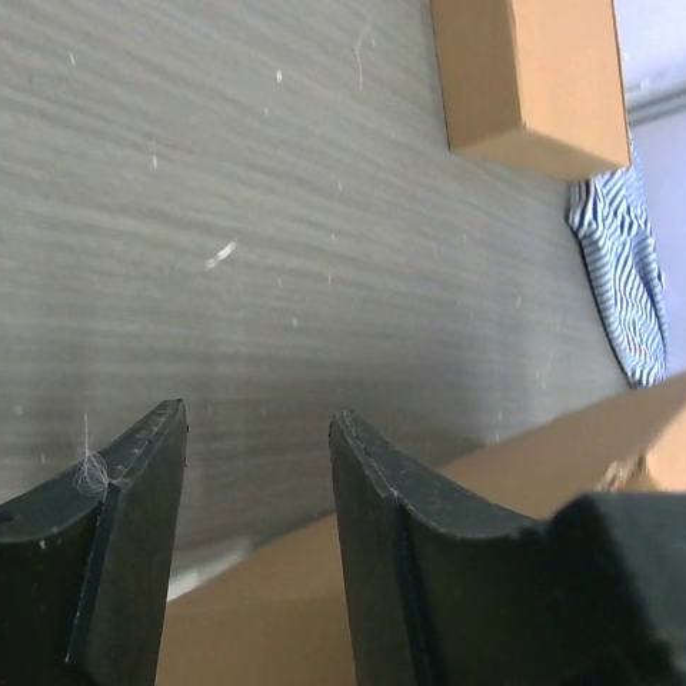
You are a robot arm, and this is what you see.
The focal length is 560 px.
The box @ (528, 67) lies ahead of the gripper tips, along the gripper axis, by thirty-five centimetres.
The left-right offset of the box @ (528, 67) with respect to the end effector is twenty centimetres to the right.
